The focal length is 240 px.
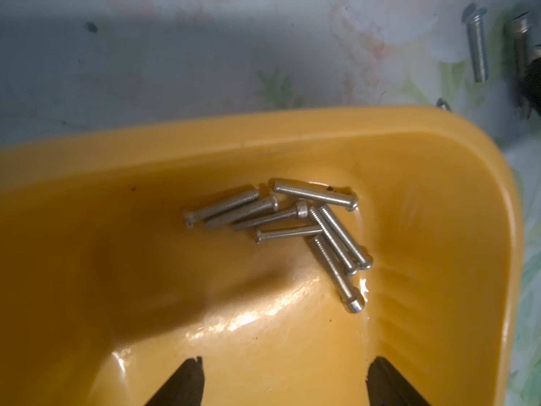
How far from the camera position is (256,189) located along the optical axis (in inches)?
4.41

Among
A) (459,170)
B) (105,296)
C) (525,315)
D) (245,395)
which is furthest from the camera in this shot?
(525,315)

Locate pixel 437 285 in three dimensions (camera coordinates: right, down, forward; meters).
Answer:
(0.073, 0.034, 0.100)

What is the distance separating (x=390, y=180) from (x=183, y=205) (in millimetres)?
88

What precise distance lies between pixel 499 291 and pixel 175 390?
112 millimetres

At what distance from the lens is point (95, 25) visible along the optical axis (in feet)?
0.30

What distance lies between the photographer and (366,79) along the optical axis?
122 millimetres

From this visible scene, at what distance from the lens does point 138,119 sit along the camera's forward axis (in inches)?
3.91

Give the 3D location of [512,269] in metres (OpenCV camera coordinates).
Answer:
(0.080, 0.021, 0.075)

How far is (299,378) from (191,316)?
74mm

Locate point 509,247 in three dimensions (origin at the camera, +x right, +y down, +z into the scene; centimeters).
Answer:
(7.7, 1.3, 7.3)

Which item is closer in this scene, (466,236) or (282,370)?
(466,236)

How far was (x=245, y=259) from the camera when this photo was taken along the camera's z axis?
0.380 feet

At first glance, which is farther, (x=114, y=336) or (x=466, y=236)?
(x=114, y=336)

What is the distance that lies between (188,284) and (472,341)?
0.12 m

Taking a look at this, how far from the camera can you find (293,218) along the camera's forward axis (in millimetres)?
120

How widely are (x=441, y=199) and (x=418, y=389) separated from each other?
0.10 metres

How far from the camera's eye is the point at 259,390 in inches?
5.05

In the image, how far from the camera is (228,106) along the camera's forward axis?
0.351 ft

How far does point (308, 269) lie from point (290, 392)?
0.07 meters

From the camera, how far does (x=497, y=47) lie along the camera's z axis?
0.14 metres

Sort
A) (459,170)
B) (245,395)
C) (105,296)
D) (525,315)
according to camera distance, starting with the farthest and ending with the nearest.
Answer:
(525,315) > (245,395) > (105,296) > (459,170)
